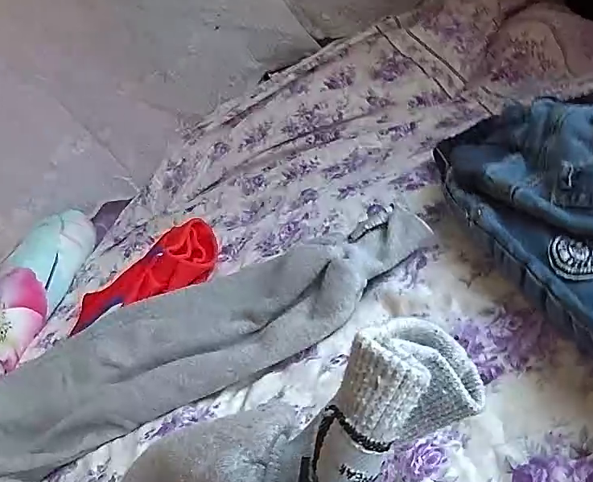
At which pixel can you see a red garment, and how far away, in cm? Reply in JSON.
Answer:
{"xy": [162, 275], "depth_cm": 51.9}

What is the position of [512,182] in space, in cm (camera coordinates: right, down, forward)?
(14.1, -4.4, 30.9)

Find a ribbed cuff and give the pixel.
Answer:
(411, 380)

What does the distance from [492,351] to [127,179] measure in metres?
0.900

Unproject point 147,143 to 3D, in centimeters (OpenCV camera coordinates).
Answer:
(-29.0, -20.0, 94.1)

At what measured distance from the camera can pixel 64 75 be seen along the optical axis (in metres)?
0.886

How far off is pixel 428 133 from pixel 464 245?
0.301 meters

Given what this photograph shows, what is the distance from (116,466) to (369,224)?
0.299 meters

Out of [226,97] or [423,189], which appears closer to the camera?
[423,189]

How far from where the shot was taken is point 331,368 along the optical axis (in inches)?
12.08

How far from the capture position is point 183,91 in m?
0.876

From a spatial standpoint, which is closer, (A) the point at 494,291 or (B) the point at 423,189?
(A) the point at 494,291

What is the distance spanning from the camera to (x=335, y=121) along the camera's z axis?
0.732 meters

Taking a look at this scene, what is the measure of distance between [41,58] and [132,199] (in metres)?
0.369

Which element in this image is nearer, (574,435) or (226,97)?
(574,435)

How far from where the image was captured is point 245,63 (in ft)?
2.740

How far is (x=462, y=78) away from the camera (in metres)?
0.674

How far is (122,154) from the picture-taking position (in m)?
0.966

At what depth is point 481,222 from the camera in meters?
0.306
